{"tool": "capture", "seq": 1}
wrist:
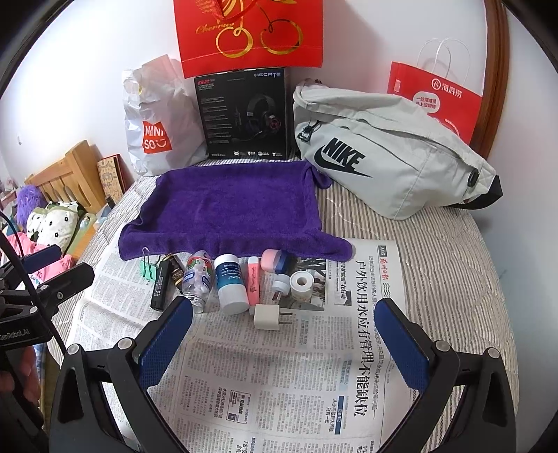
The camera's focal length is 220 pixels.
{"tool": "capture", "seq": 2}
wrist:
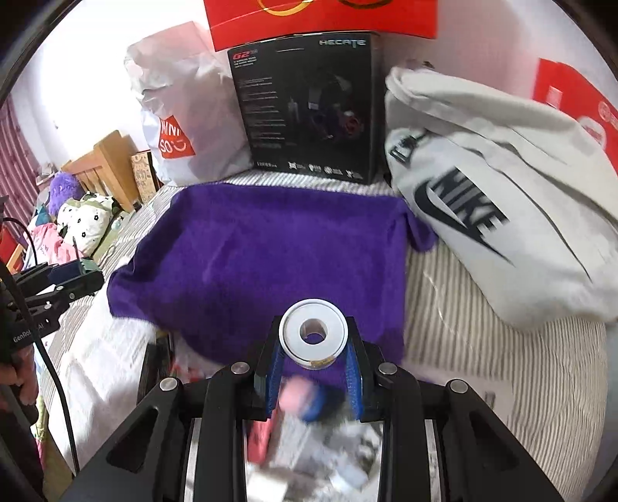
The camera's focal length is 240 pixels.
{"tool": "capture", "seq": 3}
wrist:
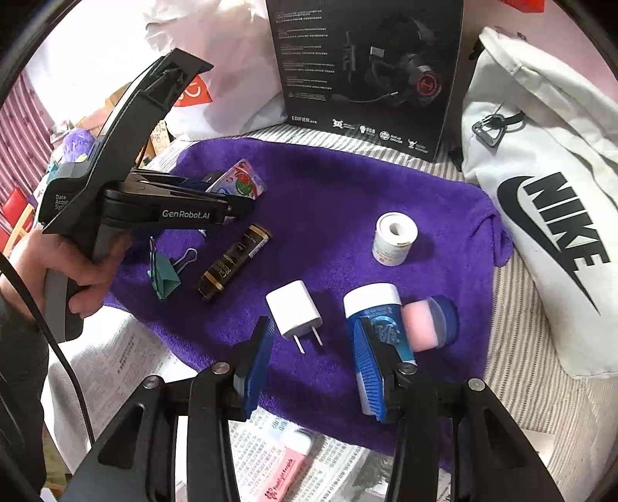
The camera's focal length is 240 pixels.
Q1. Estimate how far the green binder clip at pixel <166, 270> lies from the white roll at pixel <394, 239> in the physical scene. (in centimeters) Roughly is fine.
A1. around 19 centimeters

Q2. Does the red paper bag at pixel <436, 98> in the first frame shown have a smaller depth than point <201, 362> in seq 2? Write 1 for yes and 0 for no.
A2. 0

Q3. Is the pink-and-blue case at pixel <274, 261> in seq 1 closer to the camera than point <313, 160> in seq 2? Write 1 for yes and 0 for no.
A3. 1

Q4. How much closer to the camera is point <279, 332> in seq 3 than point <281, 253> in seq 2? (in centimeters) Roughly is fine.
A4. 11 centimeters

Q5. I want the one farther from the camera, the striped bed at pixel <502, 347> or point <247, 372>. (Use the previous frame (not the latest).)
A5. the striped bed at pixel <502, 347>

